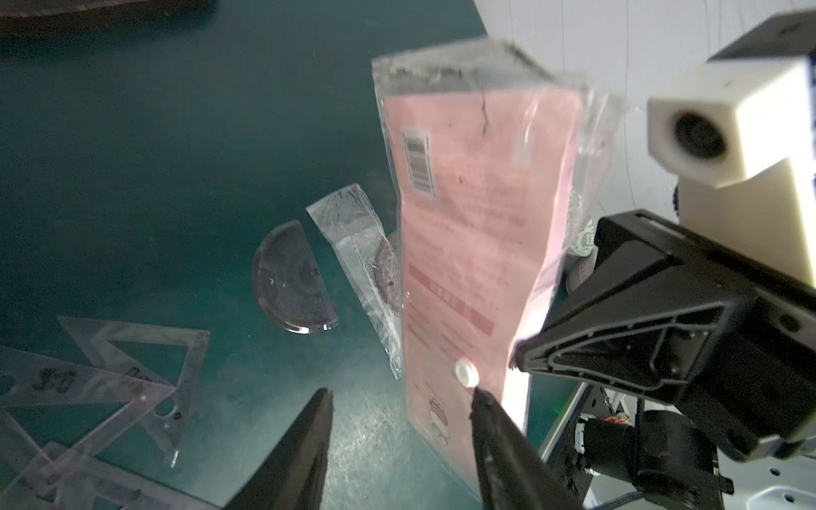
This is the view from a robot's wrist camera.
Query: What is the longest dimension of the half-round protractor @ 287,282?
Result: 8.7 centimetres
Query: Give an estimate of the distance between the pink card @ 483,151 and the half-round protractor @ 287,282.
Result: 20.7 centimetres
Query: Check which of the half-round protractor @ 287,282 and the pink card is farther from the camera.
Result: the half-round protractor
